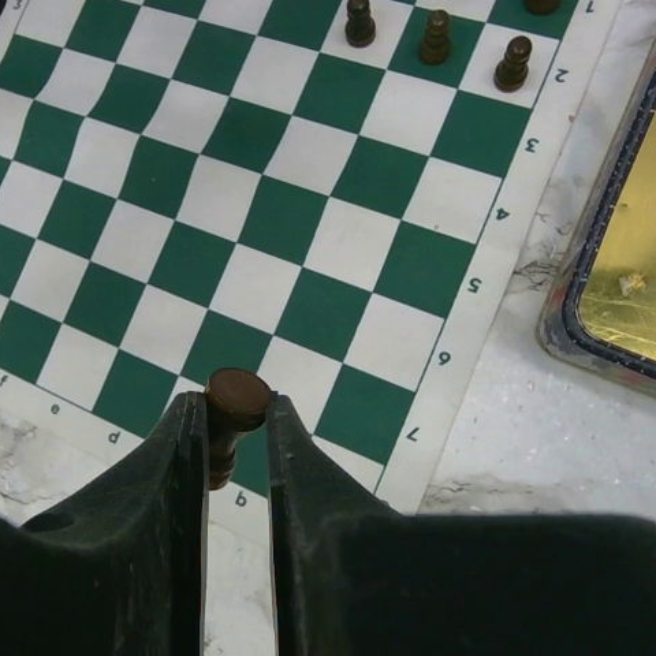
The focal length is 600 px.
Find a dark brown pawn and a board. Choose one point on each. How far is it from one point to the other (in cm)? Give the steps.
Dark brown pawn: pixel (511, 67), depth ≈ 27.3 cm
Board: pixel (234, 192), depth ≈ 31.1 cm
Gap across the image ≈ 13.9 cm
Depth gap = 31.1 − 27.3 = 3.8 cm
Distance = √(gap across the image² + depth gap²) = √(13.9² + 3.8²) = 14.4 cm
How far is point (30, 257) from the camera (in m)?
0.334
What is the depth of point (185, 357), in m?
0.305
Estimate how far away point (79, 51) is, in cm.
34.5
